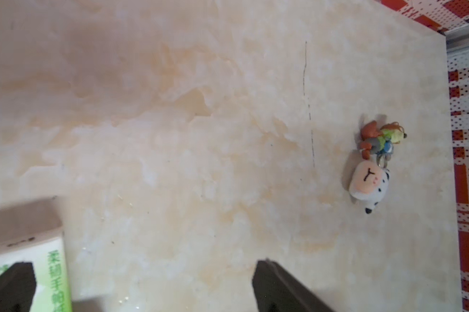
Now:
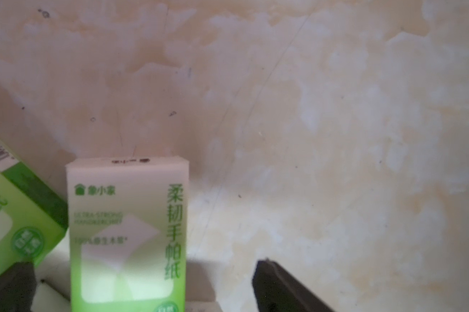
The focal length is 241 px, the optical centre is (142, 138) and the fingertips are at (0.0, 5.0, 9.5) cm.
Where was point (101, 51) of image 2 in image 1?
out of view
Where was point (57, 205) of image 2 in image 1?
out of view
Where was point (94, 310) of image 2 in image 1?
out of view
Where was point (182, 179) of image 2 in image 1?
[57, 246]
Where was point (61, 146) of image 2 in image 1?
out of view
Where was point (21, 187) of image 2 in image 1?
out of view
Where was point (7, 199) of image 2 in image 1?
out of view
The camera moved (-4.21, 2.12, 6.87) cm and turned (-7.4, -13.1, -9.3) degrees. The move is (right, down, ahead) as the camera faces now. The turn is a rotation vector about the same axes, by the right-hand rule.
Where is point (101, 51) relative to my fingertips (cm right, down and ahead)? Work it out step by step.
Same point in image 1: out of view, so can't triangulate
Estimated depth ~ 11.7 cm
Right of the camera ~ -2.0 cm
Down from the camera ~ -4.0 cm
From the fingertips = (right, down, depth) - fingertips = (-2.0, -4.0, 11.7) - (0.0, 5.0, 9.5) = (-2.0, -9.0, 2.2) cm
Between the fingers? no
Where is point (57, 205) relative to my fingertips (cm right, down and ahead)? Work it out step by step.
Same point in image 1: out of view, so can't triangulate
Estimated depth ~ 10.9 cm
Right of the camera = (x - centre x) * depth / focal length = (57 - 142) * 10.9 / 241 = -3.8 cm
Down from the camera = (y - centre y) * depth / focal length = (205 - 138) * 10.9 / 241 = 3.0 cm
From the fingertips = (right, down, depth) - fingertips = (-3.8, 3.0, 10.9) - (0.0, 5.0, 9.5) = (-3.8, -2.0, 1.4) cm
Between the fingers? no
